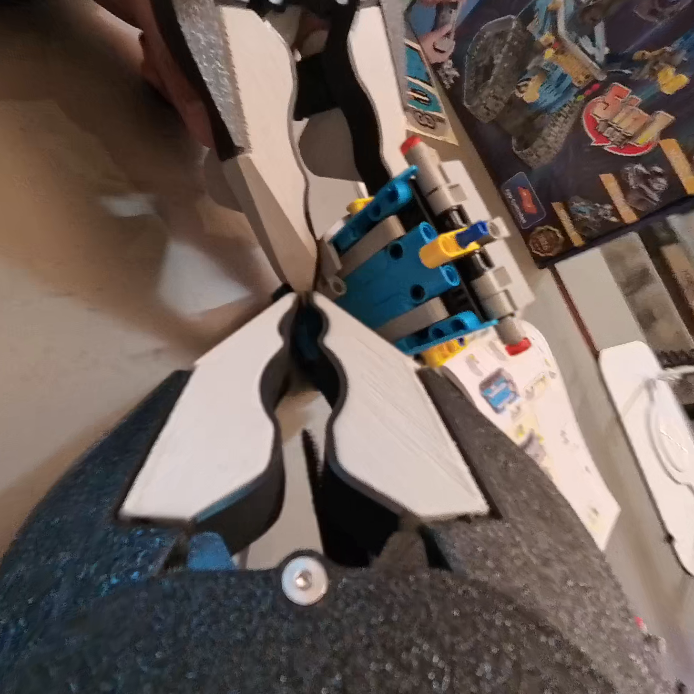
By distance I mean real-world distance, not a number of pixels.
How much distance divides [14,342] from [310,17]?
171 millimetres

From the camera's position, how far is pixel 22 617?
0.158ft

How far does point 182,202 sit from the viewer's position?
191 mm

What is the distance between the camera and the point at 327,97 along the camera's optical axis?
0.540 feet

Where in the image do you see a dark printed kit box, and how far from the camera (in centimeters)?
(594, 66), 33.3 centimeters

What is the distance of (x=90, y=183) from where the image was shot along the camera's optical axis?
16.4 centimetres

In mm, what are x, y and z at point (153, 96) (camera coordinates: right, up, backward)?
(-110, 139, -199)

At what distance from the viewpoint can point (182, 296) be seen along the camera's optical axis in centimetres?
17.7

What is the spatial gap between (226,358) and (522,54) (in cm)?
42.5

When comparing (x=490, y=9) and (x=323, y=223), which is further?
(x=490, y=9)

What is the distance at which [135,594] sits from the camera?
0.048 m

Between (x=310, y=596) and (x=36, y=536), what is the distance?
4.4 cm

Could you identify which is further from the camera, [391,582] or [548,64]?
[548,64]

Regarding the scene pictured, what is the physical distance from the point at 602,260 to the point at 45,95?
2.027ft

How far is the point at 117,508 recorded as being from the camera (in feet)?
0.202

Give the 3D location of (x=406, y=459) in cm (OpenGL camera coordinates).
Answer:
(1.0, -2.1, -7.5)

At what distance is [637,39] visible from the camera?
31.0 centimetres
